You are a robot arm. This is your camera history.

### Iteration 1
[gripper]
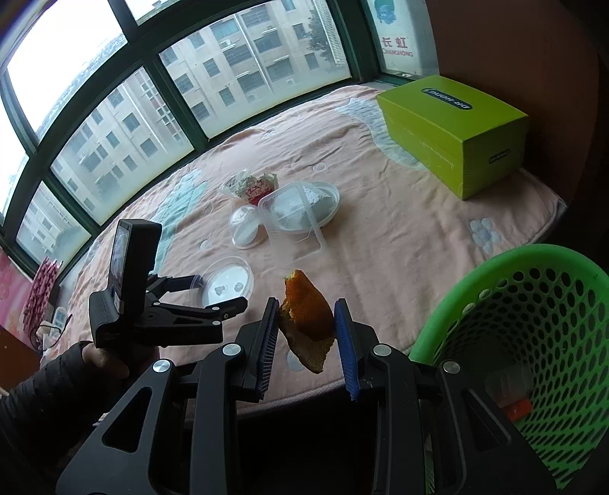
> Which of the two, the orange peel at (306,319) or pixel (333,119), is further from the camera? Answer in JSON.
{"result": "pixel (333,119)"}
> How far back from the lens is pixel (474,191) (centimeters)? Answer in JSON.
{"result_cm": 23.5}

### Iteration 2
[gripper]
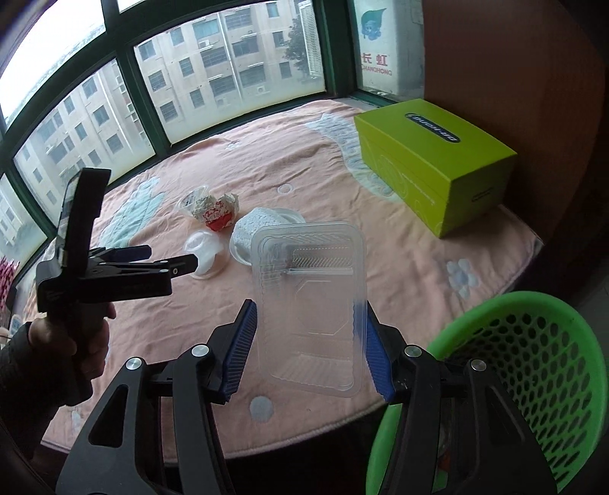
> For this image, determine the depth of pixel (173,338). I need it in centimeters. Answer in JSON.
{"result_cm": 22.1}
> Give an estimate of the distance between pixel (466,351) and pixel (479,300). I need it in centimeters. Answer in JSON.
{"result_cm": 5.5}
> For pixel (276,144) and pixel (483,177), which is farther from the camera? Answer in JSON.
{"result": "pixel (276,144)"}
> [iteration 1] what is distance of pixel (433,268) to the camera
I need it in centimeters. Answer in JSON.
{"result_cm": 20.8}

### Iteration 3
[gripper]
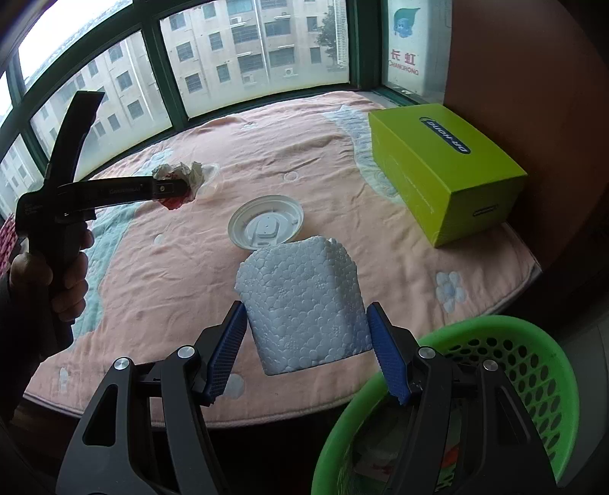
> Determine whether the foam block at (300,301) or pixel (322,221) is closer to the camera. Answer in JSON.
{"result": "foam block at (300,301)"}
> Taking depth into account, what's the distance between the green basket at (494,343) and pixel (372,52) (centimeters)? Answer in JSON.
{"result_cm": 82.1}
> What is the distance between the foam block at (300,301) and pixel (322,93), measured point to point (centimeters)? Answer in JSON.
{"result_cm": 72.6}

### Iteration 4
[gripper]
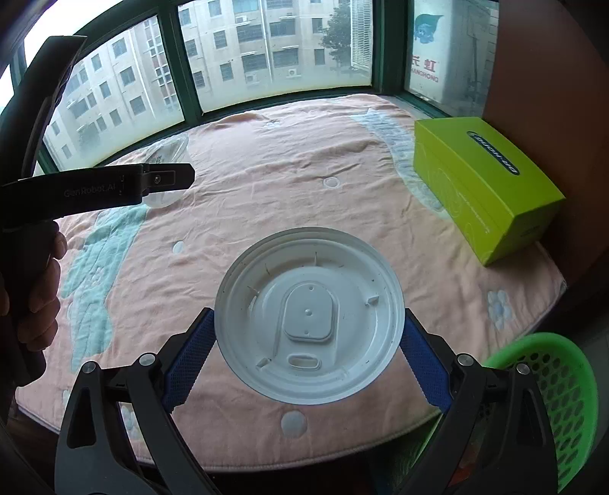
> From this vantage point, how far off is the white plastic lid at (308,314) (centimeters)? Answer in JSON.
{"result_cm": 11.6}
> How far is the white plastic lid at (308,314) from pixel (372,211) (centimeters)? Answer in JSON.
{"result_cm": 20.7}
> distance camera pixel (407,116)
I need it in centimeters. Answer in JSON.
{"result_cm": 49.3}
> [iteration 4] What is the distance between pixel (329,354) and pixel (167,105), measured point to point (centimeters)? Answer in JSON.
{"result_cm": 75.3}

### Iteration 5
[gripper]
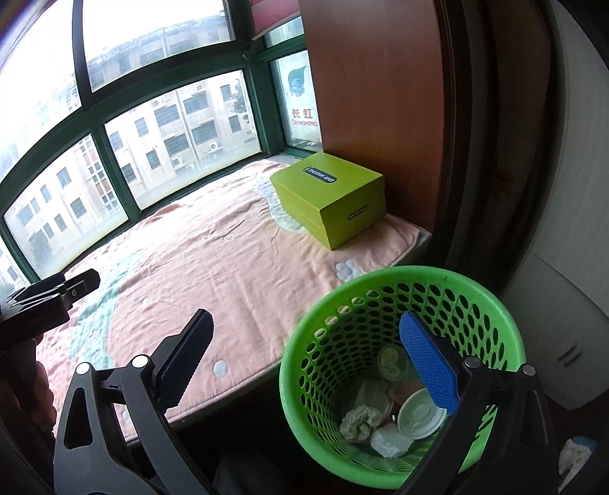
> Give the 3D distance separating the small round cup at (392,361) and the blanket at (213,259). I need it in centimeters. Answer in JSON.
{"result_cm": 39.0}
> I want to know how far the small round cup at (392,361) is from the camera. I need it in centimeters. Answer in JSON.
{"result_cm": 34.2}
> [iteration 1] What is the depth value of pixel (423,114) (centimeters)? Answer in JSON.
{"result_cm": 23.2}
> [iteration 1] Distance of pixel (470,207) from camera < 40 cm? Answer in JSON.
{"result": true}
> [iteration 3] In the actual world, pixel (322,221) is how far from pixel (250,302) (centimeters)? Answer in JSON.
{"result_cm": 19.5}
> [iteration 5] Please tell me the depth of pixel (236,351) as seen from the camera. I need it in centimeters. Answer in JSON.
{"result_cm": 28.6}
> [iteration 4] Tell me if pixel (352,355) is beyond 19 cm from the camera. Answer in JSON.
{"result": false}
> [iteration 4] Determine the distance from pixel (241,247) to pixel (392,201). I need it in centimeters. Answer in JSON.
{"result_cm": 20.5}
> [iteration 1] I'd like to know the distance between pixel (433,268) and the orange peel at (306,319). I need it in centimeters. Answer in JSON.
{"result_cm": 15.9}
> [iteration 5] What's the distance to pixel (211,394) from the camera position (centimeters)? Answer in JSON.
{"result_cm": 23.6}
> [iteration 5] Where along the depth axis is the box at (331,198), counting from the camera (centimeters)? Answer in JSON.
{"result_cm": 36.6}
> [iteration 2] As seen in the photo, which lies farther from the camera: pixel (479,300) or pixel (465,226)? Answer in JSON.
{"result": "pixel (465,226)"}
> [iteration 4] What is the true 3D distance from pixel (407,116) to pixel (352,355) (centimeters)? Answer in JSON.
{"result_cm": 59.6}
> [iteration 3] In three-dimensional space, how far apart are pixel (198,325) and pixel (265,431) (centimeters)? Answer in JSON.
{"result_cm": 12.9}
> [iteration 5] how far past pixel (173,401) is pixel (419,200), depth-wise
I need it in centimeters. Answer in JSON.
{"result_cm": 31.7}
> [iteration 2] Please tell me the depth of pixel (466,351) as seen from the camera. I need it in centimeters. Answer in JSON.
{"result_cm": 18.5}
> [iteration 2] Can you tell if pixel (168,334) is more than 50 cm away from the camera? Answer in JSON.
{"result": false}
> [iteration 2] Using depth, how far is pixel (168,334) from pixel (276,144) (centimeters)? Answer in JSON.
{"result_cm": 42.2}
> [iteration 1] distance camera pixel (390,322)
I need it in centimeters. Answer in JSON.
{"result_cm": 19.2}
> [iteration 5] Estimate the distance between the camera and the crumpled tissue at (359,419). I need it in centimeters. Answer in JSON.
{"result_cm": 26.5}
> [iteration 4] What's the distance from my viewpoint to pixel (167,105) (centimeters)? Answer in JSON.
{"result_cm": 51.2}
